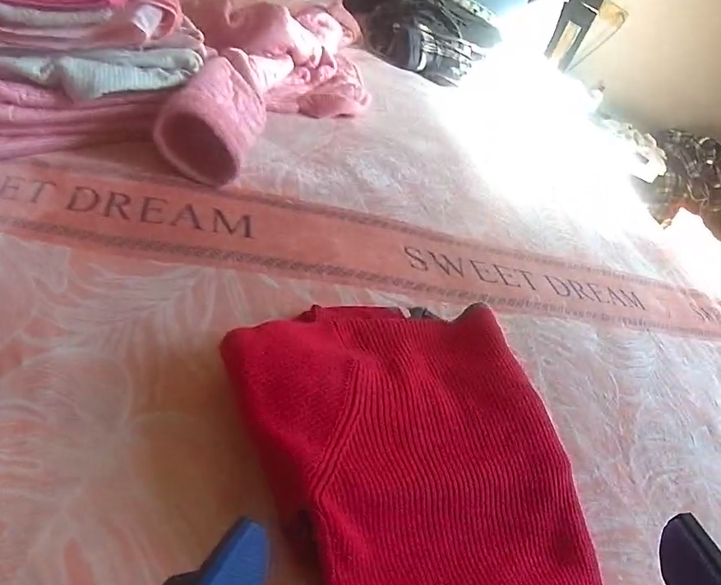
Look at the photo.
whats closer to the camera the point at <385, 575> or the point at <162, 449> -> point at <385, 575>
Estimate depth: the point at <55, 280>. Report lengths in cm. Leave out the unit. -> 37.4
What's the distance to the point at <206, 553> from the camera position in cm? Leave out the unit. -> 25.7
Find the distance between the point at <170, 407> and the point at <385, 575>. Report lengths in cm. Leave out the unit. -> 18.0
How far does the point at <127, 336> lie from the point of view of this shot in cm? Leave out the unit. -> 35.9
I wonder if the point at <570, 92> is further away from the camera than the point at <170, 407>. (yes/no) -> Yes
